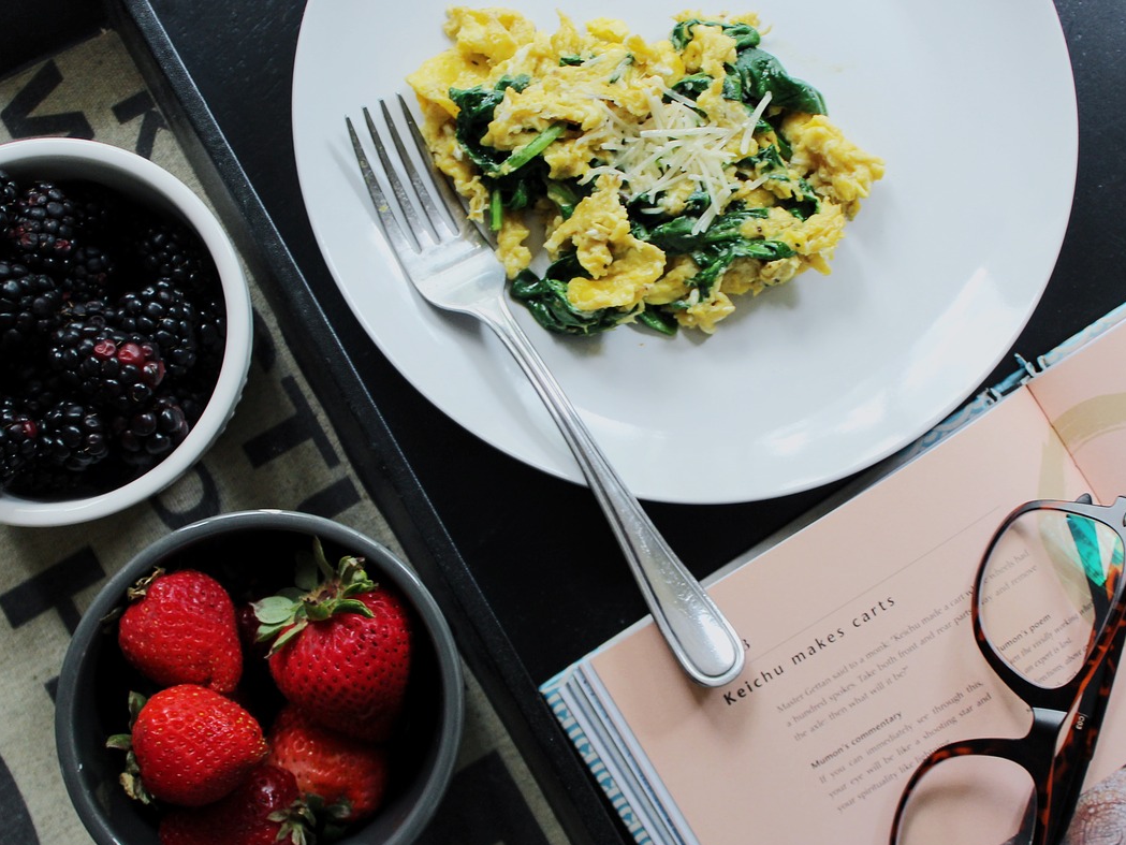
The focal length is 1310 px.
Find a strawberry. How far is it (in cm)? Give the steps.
Pixel: (339, 646)
Edges: (301, 554), (377, 740)
Size in pixels = sqrt((377 - 301)**2 + (740 - 554)**2) = 201 px
Physical size ~ 5.5 cm
Depth = focal length * physical size / size in pixels = 1310 * 5.5 / 201 = 35.8 cm
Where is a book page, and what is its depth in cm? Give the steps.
Pixel: (867, 672)
Edges: (686, 821), (1086, 487)
Size in pixels = sqrt((1086 - 686)**2 + (821 - 487)**2) = 521 px
Physical size ~ 15.2 cm
Depth = focal length * physical size / size in pixels = 1310 * 15.2 / 521 = 38.2 cm
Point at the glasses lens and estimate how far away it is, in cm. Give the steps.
Pixel: (1048, 592)
Edges: (1023, 676), (1072, 513)
Size in pixels = sqrt((1072 - 1023)**2 + (676 - 513)**2) = 170 px
Physical size ~ 5.0 cm
Depth = focal length * physical size / size in pixels = 1310 * 5.0 / 170 = 38.5 cm
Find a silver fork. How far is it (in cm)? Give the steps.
Pixel: (483, 296)
Edges: (364, 111), (730, 680)
Size in pixels = sqrt((730 - 364)**2 + (680 - 111)**2) = 677 px
Physical size ~ 19.4 cm
Depth = focal length * physical size / size in pixels = 1310 * 19.4 / 677 = 37.5 cm
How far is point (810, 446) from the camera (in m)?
0.379
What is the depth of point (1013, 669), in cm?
38.5
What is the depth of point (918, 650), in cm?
38.5
